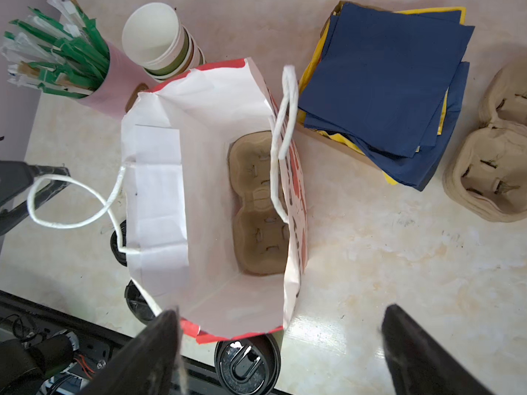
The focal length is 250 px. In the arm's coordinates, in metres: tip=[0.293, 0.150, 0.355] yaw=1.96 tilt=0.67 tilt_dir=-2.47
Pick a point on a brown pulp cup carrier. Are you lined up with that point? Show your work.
Brown pulp cup carrier: pixel (261, 205)
Where the gripper would land if lowered vertically: (321, 245)
Gap right in the picture ≈ -0.093 m
Gap up in the picture ≈ 0.062 m
Picture right, in the arm's axes = (cos(yaw), sin(yaw)) = (cos(1.96), sin(1.96)) = (-0.379, 0.925)
Picture up, in the arm's axes = (-sin(yaw), cos(yaw)) = (-0.925, -0.379)
Move = gap right × picture right + gap up × picture up = -0.093 × (-0.379, 0.925) + 0.062 × (-0.925, -0.379) = (-0.022, -0.110) m
New position = tip + move = (0.293, 0.150) + (-0.022, -0.110) = (0.271, 0.040) m
Distance to move = √((-0.022)² + (-0.110)²) = 0.112 m
Lined up (within 0.02 m)? 0.112 ≥ 0.02, so no
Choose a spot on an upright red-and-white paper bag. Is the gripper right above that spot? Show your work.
Upright red-and-white paper bag: pixel (157, 190)
Where the gripper would land if lowered vertically: (321, 245)
Gap right in the picture ≈ -0.143 m
Gap up in the picture ≈ 0.064 m
Picture right, in the arm's axes = (cos(yaw), sin(yaw)) = (cos(1.96), sin(1.96)) = (-0.379, 0.925)
Picture up, in the arm's axes = (-sin(yaw), cos(yaw)) = (-0.925, -0.379)
Move = gap right × picture right + gap up × picture up = -0.143 × (-0.379, 0.925) + 0.064 × (-0.925, -0.379) = (-0.005, -0.157) m
New position = tip + move = (0.293, 0.150) + (-0.005, -0.157) = (0.288, -0.007) m
Distance to move = √((-0.005)² + (-0.157)²) = 0.157 m
Lined up (within 0.02 m)? 0.157 ≥ 0.02, so no
